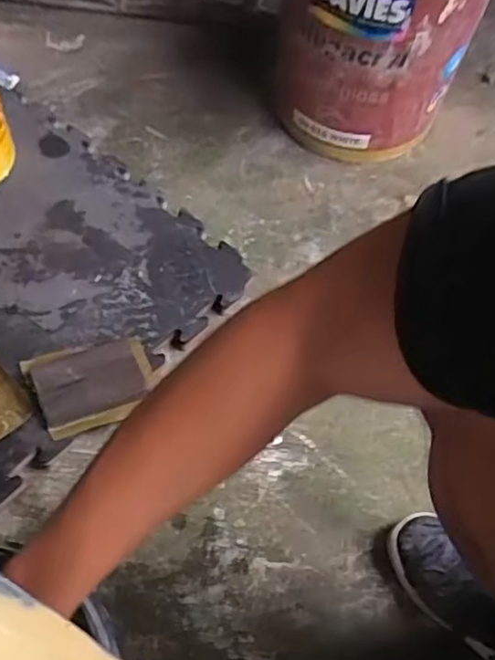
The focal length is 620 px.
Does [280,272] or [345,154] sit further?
[345,154]

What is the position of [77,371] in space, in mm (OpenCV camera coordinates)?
(-209, 54, 748)

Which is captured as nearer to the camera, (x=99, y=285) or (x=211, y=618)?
(x=211, y=618)

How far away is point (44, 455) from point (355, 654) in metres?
0.43

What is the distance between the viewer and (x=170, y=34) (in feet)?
4.01

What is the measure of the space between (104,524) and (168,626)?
32.3cm

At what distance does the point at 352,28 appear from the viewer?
2.977 ft

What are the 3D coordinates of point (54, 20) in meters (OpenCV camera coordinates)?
(-0.346, -0.513, 1.220)

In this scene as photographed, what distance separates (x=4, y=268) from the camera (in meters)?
0.86

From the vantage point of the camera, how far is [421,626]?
64.9 cm

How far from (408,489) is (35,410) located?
18.22 inches

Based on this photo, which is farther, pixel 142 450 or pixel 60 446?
pixel 60 446

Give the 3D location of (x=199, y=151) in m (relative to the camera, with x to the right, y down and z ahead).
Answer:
(-0.081, -0.255, 1.049)

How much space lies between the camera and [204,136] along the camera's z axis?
1063 mm

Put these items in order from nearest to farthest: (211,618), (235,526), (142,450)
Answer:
(142,450) < (211,618) < (235,526)

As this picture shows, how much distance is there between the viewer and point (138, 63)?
1.16 meters

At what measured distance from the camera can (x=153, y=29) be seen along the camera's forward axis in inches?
47.77

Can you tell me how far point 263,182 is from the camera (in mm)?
1038

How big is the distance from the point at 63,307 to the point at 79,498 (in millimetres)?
495

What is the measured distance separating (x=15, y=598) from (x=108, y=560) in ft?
0.25

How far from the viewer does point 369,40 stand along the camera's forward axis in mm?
907

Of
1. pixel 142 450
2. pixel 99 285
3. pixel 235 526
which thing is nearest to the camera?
pixel 142 450

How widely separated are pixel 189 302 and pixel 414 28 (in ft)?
1.39
